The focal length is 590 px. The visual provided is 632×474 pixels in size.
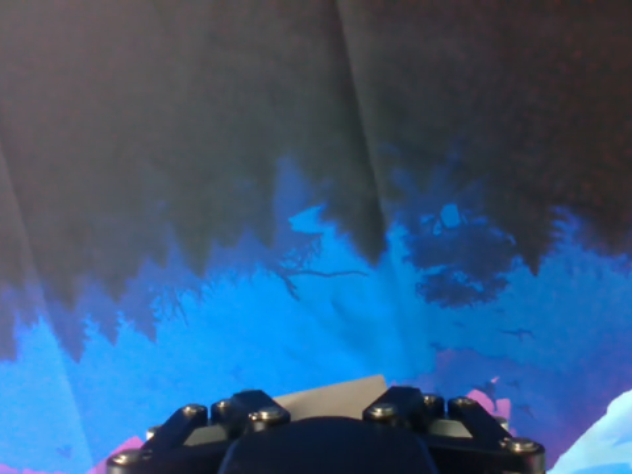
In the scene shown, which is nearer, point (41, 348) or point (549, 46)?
point (549, 46)

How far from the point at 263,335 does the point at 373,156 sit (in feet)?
0.428

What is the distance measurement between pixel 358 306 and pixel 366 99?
0.127 m

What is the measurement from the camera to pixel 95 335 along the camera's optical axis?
37.8 centimetres

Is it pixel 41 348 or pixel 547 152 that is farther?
pixel 41 348

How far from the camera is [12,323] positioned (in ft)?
1.245

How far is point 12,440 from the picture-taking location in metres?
0.387

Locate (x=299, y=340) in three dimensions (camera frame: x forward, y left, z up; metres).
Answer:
(0.374, 0.010, -0.065)

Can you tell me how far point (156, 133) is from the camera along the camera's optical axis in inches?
14.35

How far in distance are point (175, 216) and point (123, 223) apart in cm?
3.3

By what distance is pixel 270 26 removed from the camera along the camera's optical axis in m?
0.356

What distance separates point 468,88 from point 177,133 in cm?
17.8

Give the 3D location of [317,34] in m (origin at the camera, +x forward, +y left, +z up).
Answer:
(0.355, -0.001, 0.121)

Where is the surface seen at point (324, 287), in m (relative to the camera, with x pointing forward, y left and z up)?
(0.370, -0.005, -0.032)

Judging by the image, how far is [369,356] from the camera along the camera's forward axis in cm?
37.3

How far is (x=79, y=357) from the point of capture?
380 millimetres

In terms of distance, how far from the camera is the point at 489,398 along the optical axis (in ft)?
1.224

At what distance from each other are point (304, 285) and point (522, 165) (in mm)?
152

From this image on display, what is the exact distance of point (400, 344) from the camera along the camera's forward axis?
372 millimetres

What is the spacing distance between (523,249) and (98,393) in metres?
0.280

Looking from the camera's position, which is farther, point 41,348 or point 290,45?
point 41,348
